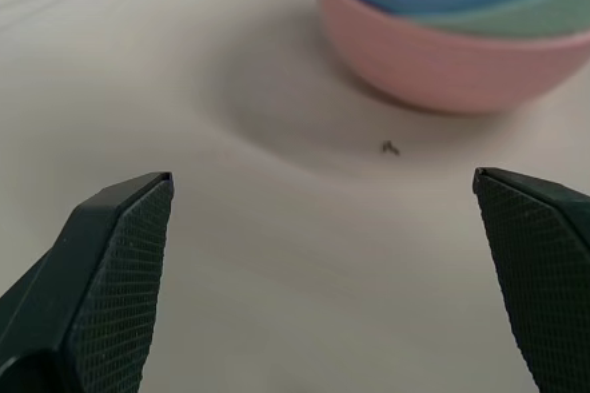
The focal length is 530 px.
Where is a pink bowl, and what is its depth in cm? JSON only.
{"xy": [441, 70], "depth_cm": 19.7}
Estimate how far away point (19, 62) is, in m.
0.27
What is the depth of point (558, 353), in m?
0.07
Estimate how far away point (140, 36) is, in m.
0.28
